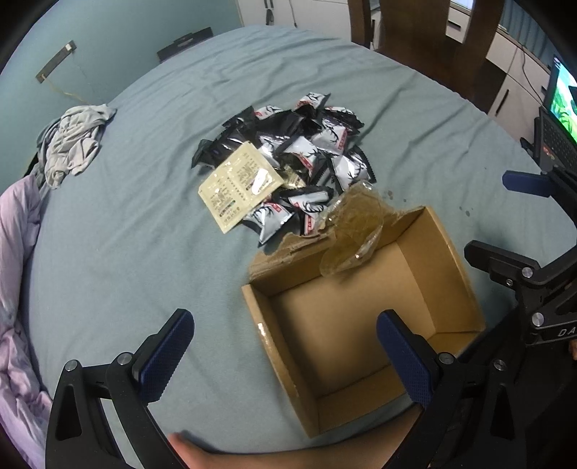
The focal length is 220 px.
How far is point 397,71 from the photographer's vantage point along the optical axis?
1.136 ft

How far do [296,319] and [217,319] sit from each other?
83 millimetres

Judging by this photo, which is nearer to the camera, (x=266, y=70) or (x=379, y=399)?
(x=379, y=399)

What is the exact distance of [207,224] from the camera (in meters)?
0.257

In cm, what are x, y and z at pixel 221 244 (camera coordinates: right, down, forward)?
(-7.4, -0.2, 24.7)

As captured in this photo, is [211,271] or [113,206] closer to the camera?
[211,271]

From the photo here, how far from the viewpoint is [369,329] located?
20.4 centimetres

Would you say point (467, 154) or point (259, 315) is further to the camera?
point (467, 154)

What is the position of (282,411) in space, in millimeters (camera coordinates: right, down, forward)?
(-4, 168, 180)

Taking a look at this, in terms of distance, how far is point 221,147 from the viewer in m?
0.256

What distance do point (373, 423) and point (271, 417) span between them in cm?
11.0

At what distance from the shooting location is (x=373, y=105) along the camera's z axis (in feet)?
0.993

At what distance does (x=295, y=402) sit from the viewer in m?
0.124

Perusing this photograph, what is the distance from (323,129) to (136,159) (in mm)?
335

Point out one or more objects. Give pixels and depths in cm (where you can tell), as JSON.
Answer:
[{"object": "lilac duvet", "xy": [14, 271]}, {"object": "grey garment", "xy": [72, 144]}, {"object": "laptop", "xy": [563, 119]}, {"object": "flat beige packet", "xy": [240, 184], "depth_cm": 25.0}]

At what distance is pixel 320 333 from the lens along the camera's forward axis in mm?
208

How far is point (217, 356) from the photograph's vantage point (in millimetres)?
205

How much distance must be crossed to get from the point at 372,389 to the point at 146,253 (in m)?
0.299
